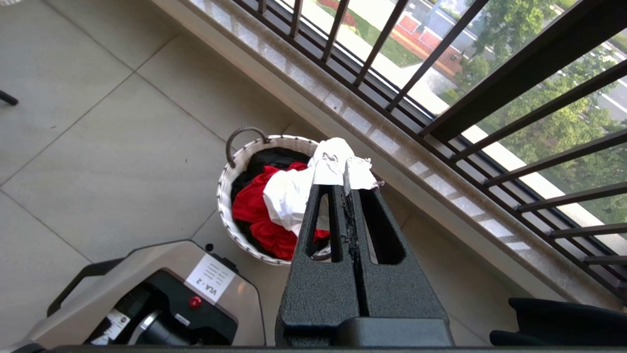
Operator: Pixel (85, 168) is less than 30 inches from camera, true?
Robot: No.
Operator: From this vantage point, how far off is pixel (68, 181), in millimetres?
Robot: About 933 millimetres.
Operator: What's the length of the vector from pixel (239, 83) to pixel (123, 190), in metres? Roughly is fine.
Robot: About 0.49 metres.
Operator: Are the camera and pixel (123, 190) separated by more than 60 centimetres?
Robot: Yes.
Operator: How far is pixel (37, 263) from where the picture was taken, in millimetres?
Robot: About 884 millimetres.
